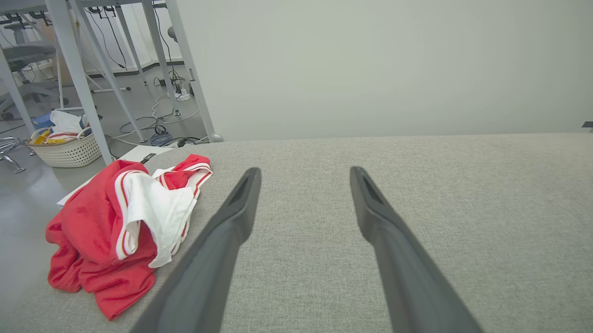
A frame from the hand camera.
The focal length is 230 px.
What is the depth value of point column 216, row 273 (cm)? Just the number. 6.2
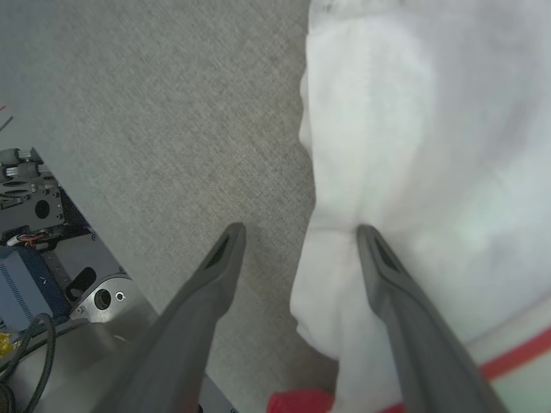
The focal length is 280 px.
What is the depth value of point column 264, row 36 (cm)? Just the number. 9.7
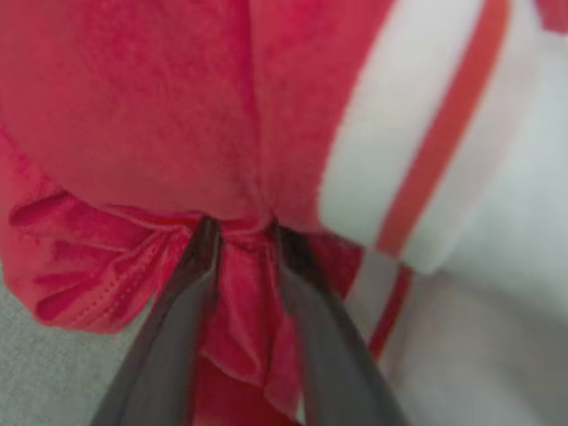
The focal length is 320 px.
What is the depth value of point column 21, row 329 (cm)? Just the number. 9.4
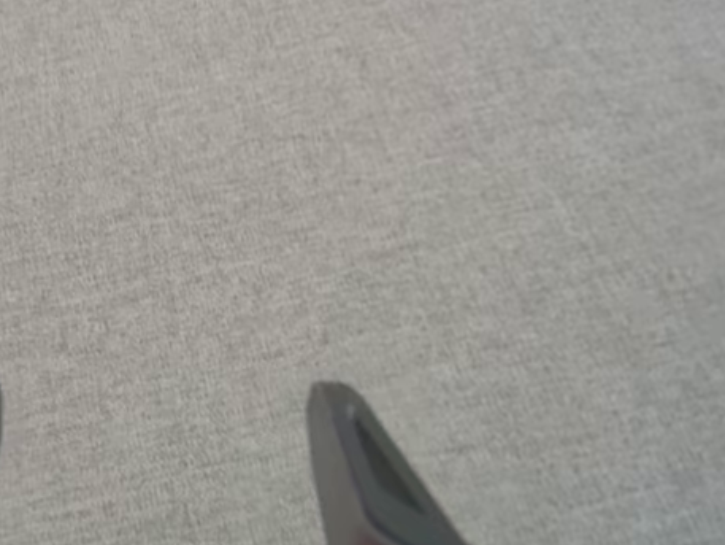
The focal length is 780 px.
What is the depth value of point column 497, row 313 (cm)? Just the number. 18.9
